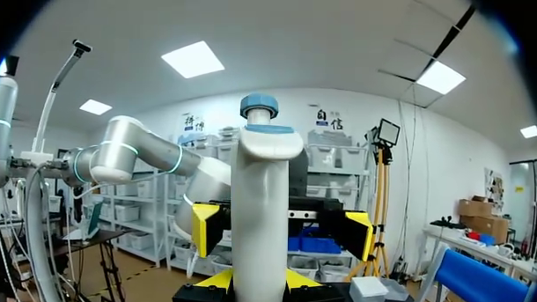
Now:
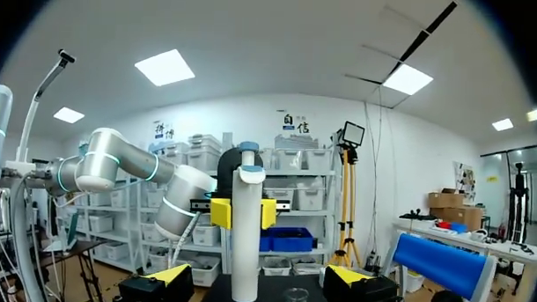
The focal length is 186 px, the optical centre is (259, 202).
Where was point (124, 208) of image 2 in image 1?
[151, 199]
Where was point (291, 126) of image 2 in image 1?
[325, 122]
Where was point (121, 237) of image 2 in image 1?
[147, 227]
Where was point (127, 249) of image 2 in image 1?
[151, 240]
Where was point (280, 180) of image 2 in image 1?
[313, 178]
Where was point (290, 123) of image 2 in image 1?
[323, 119]
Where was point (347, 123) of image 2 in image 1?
[382, 121]
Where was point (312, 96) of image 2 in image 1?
[345, 92]
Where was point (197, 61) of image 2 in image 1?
[226, 53]
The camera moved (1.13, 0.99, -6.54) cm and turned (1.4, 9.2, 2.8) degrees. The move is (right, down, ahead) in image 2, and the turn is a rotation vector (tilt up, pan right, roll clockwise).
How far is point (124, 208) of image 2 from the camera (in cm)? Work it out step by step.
Match in image 1: (151, 199)
Lens distortion: too large to triangulate
Depth ≈ 198.1 cm
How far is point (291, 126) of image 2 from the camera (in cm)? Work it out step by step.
Match in image 1: (325, 122)
Lens distortion: too large to triangulate
Depth ≈ 239.0 cm
